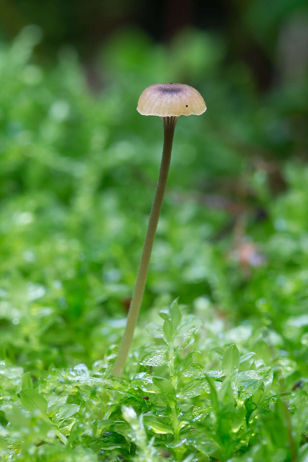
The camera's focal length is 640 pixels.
How far is the mushroom stem from where the picture was taken?
Answer: Around 9.2 centimetres.
Straight-line distance, the mushroom stem at (146, 248) to the mushroom cap at (170, 101)?
Answer: Somewhere around 2.2 centimetres.
Can you tell me whether the mushroom cap or the spot at pixel (68, 338) is closer to the camera?
Answer: The mushroom cap is the nearer one.
Give me the range from the camera to the mushroom at (169, 115).
Answer: That's 8.4 centimetres.
